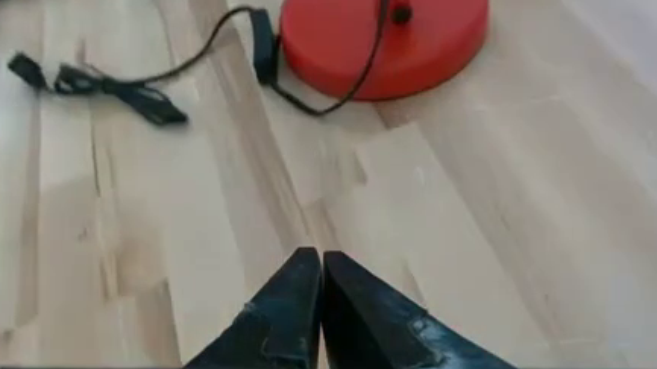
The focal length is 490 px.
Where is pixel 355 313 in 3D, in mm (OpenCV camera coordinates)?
(4, 20, 76)

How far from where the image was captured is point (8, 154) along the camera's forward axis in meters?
0.373

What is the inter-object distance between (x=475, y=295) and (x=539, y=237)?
48 mm

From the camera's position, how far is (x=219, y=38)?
0.406m

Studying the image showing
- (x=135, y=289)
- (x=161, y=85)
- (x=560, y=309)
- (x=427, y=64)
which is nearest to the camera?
(x=560, y=309)

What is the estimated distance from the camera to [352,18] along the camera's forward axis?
354mm

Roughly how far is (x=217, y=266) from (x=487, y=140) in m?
0.181

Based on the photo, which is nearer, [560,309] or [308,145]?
[560,309]

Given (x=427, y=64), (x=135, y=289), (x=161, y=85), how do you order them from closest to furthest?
1. (x=135, y=289)
2. (x=427, y=64)
3. (x=161, y=85)

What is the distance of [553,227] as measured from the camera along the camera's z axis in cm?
27.5

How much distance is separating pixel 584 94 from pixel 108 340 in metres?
0.323

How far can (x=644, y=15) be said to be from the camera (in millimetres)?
346

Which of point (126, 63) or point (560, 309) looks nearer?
point (560, 309)

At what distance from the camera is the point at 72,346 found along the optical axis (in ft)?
0.906

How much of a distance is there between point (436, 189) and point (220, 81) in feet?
0.612

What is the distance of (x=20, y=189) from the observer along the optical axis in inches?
13.79

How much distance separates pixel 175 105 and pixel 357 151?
15.0 centimetres

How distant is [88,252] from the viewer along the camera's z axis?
0.311 metres

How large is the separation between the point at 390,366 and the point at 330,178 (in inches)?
9.95

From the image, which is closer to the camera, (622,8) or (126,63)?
(622,8)

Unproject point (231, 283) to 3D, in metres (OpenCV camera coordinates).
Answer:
(-0.057, 0.058, 0.285)

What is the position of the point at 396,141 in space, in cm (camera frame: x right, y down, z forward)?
(4.3, -2.7, 32.0)

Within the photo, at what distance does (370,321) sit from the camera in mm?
73
